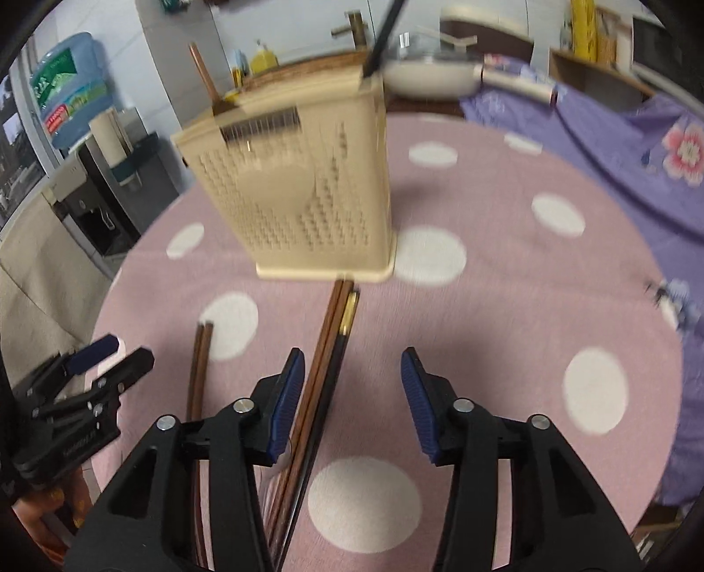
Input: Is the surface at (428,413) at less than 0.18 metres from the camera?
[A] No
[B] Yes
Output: [B] Yes
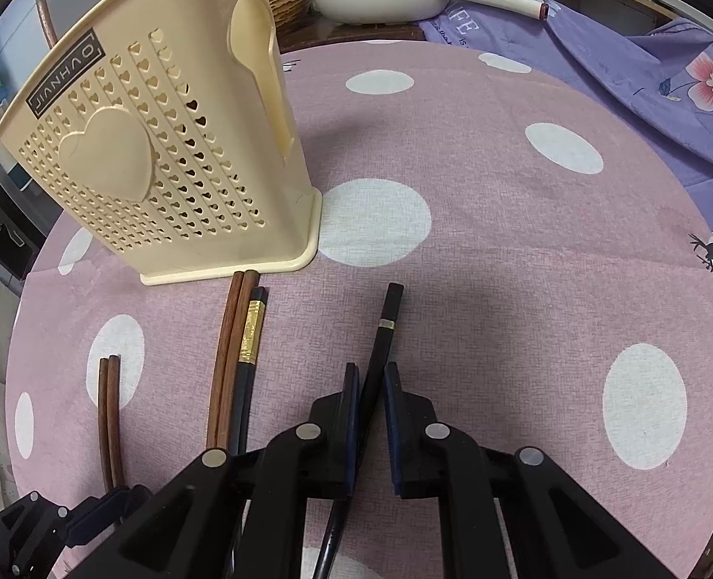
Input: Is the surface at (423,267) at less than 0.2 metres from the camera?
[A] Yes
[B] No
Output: [A] Yes
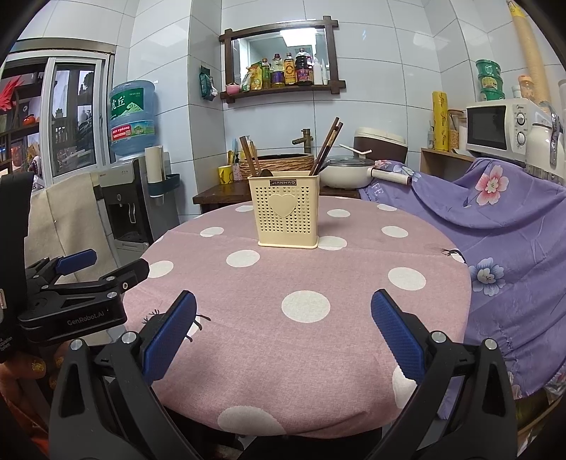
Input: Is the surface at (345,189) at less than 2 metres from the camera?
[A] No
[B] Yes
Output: [B] Yes
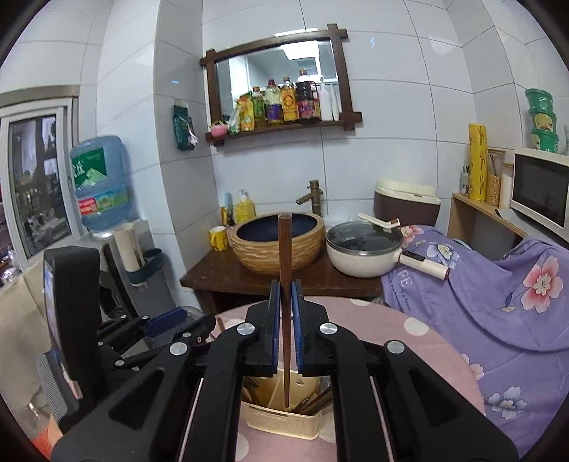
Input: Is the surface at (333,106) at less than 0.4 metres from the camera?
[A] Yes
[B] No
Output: [B] No
